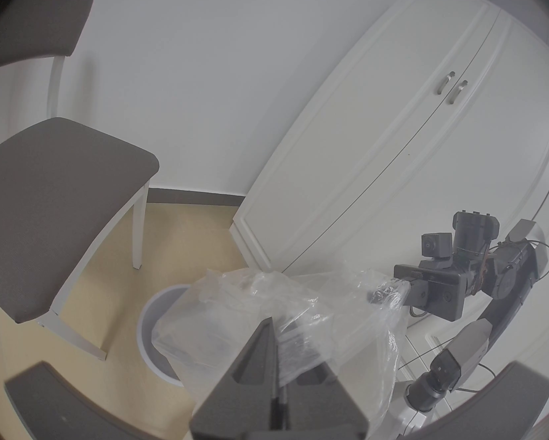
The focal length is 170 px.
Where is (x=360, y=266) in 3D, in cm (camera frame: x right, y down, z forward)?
(26.4, 13.9, 47.8)

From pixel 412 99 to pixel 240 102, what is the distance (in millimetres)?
646

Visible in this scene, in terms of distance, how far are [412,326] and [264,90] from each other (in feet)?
3.43

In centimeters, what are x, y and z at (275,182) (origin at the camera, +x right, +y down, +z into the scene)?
(0.2, -15.8, 70.8)

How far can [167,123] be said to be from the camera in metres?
0.56

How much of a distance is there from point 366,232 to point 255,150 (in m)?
0.72

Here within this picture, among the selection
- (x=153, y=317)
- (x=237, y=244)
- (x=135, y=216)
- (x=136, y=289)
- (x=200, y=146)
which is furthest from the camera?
(x=237, y=244)

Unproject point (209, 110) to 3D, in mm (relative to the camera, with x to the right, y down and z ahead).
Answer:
(-268, -452, 618)

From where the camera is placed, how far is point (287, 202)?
2.184ft

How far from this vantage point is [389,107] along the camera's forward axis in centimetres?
40.3

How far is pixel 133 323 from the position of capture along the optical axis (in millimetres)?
384

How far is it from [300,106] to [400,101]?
565 millimetres

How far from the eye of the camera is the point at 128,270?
1.607 feet

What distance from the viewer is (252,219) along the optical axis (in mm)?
804

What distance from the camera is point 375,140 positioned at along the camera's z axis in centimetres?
44.2

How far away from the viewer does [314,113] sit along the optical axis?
575 millimetres

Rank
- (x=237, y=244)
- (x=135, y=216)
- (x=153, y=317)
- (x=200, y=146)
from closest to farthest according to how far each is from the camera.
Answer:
(x=153, y=317)
(x=135, y=216)
(x=200, y=146)
(x=237, y=244)

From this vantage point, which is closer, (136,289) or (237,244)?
(136,289)

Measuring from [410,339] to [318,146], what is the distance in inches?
27.57

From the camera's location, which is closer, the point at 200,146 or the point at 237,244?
the point at 200,146

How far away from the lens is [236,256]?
2.800 ft

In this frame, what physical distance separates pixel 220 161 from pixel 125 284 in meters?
0.69

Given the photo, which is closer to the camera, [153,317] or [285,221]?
[153,317]
